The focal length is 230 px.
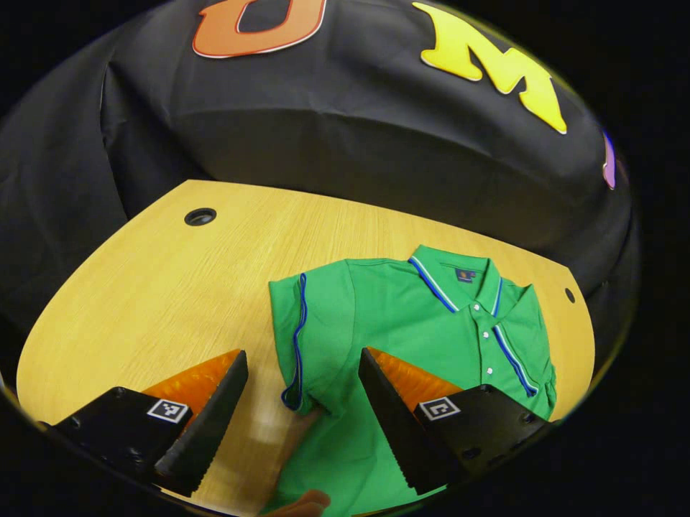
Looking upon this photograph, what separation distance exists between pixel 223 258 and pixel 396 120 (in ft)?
1.15

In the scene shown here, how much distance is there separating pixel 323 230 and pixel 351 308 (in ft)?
0.51

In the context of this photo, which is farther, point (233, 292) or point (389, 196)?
point (389, 196)

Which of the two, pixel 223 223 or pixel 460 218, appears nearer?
pixel 223 223

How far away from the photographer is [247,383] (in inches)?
6.00

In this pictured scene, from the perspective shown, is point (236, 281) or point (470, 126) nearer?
point (236, 281)

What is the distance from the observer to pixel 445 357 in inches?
7.97

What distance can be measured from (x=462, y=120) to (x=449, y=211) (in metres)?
0.20

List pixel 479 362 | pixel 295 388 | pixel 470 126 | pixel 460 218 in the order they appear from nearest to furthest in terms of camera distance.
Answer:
pixel 295 388 → pixel 479 362 → pixel 470 126 → pixel 460 218

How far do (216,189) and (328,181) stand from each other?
218 mm

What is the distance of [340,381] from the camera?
0.550 feet

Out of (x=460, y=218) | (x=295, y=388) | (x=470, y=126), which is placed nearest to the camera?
(x=295, y=388)

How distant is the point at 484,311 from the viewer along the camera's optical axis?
0.26 meters

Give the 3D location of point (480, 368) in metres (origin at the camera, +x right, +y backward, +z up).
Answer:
(0.156, -0.194, -0.132)

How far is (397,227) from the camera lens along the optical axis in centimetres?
38.3

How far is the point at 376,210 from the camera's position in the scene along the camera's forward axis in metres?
0.42

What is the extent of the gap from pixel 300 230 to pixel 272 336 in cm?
18.5

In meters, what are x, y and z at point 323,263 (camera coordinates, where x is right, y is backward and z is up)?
(-0.026, -0.284, -0.007)

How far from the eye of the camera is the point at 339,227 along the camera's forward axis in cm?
35.3

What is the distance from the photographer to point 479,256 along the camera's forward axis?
0.37m

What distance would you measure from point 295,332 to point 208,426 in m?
0.14

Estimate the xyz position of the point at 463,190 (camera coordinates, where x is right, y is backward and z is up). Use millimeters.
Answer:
(227, -375, 142)

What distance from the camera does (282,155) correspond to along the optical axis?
1.178 feet
